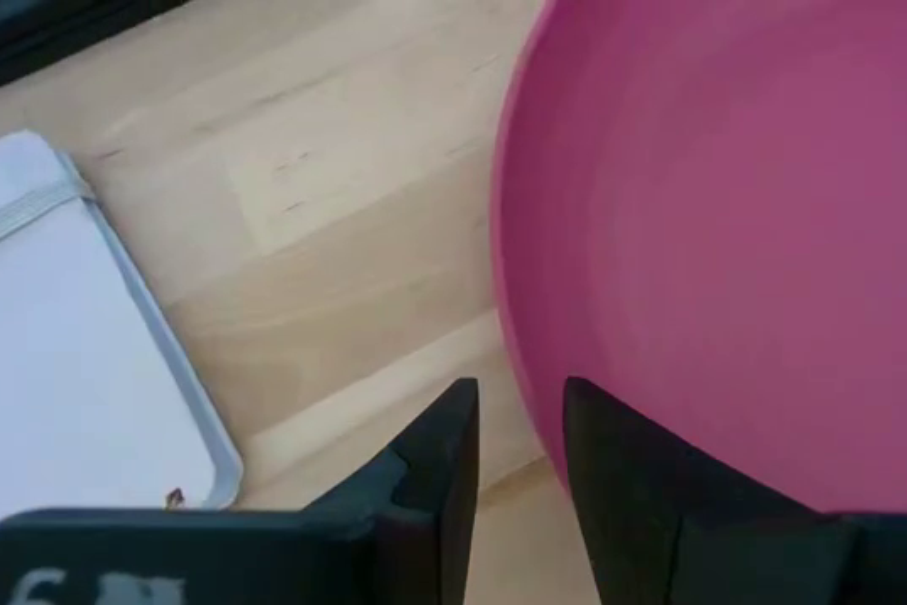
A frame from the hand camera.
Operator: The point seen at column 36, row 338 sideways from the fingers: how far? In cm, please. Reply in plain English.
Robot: That's 14.6 centimetres left.
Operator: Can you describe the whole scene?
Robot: A light wooden surface holds a large pink dish on the right and a white, rounded-corner object with a band across it on the left. Two dark gripper fingers reach up from the bottom, and part of a dark object shows in the top left corner.
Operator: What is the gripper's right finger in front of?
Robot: It is in front of the edge of the pink dish.
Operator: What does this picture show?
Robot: A close view of a wooden surface with a round pink dish and a white notebook-like object on it, seen past the dark jaws of a gripper.
